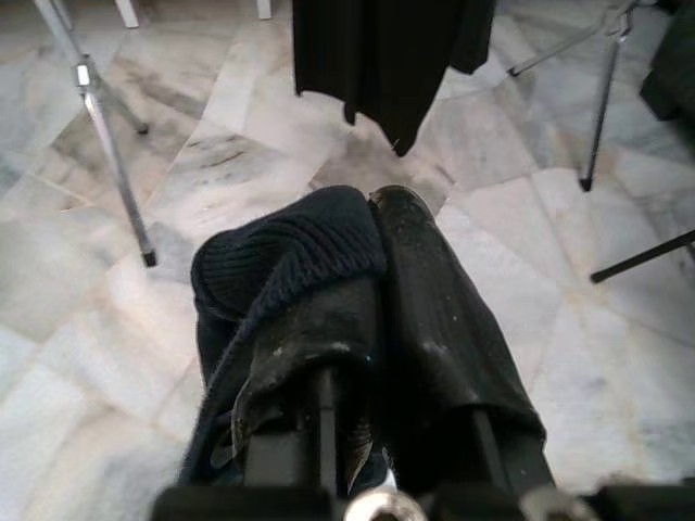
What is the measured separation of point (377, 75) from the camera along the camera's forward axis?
0.92 metres

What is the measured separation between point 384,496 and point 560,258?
1.07 metres

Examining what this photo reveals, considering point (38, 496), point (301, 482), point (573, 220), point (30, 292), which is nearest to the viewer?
point (301, 482)

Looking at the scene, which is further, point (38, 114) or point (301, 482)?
point (38, 114)

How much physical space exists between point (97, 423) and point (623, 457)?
3.201ft

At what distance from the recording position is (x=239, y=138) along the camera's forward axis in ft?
3.73

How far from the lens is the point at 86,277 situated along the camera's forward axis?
3.044ft

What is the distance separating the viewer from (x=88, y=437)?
2.585 ft

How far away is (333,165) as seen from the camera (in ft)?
3.65

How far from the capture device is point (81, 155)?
3.545ft

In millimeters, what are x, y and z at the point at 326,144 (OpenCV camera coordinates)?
(-56, -290, 1147)

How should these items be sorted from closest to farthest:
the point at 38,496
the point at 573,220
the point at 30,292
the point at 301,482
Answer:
the point at 301,482 < the point at 38,496 < the point at 30,292 < the point at 573,220

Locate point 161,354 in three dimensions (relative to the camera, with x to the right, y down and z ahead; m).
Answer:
(-0.366, 0.193, 0.863)

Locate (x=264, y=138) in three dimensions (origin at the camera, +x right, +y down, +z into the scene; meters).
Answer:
(-0.216, -0.306, 1.144)

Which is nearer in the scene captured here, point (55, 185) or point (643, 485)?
point (643, 485)

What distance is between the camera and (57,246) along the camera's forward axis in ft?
3.14

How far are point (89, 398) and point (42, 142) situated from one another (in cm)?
67.4

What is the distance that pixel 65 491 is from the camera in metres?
0.75

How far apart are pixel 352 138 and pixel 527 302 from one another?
0.60 m

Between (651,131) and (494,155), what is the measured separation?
0.49m

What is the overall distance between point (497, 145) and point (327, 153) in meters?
0.46

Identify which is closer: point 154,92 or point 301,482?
point 301,482

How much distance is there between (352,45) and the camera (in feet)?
2.79
